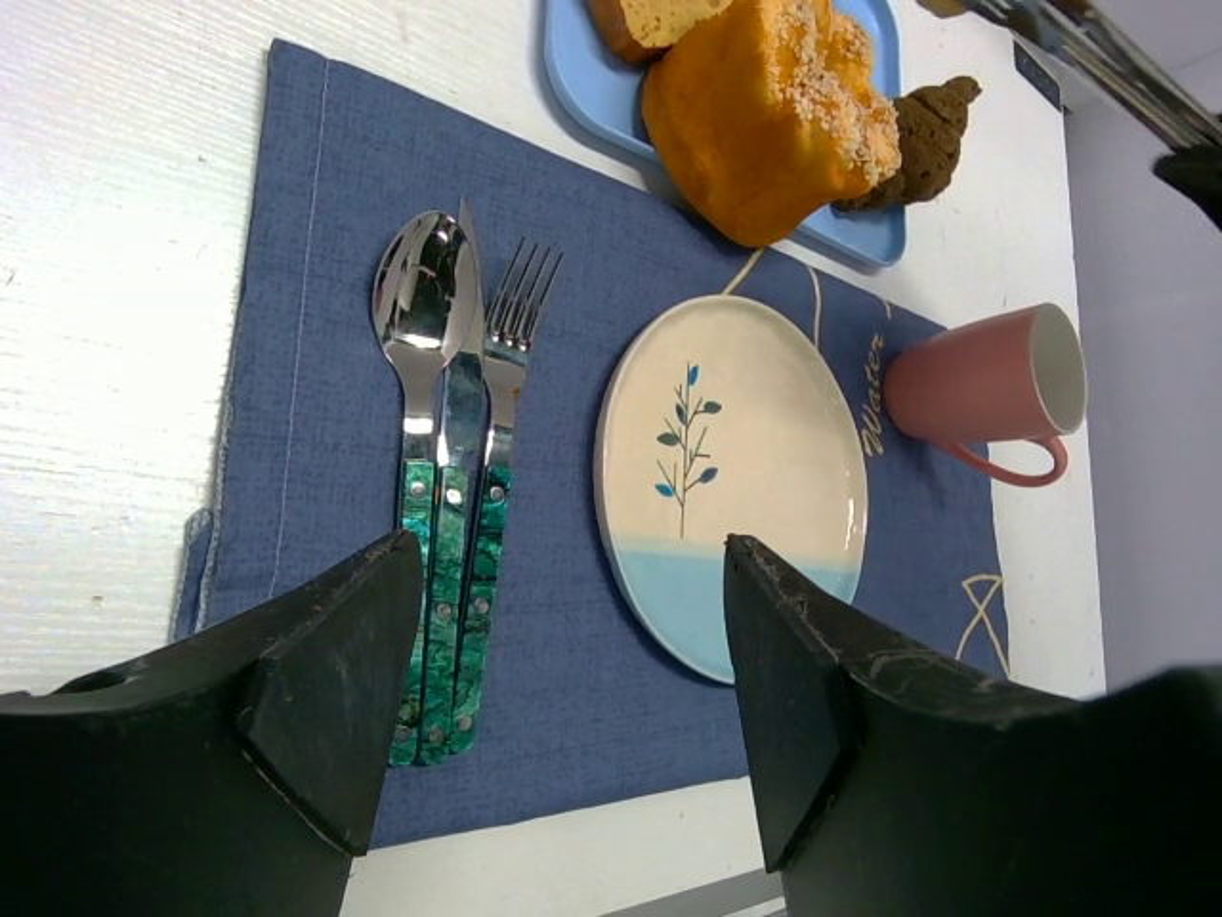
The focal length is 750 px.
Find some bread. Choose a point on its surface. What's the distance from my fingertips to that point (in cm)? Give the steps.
Where the fingertips would meet: pixel (569, 550), depth ≈ 14.9 cm
Bread: pixel (770, 125), depth ≈ 34.3 cm
Ahead = object depth - fingertip depth = 34.3 - 14.9 = 19.4 cm
Right of the fingertips ≈ 8.5 cm
Down from the fingertips ≈ -17.3 cm
Straight-line distance = √(ahead² + right² + down²) = √(19.4² + 8.5² + (-17.3)²) = 27.3 cm
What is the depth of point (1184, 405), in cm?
72.7
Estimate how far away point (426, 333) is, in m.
0.293
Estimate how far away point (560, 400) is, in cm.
34.4
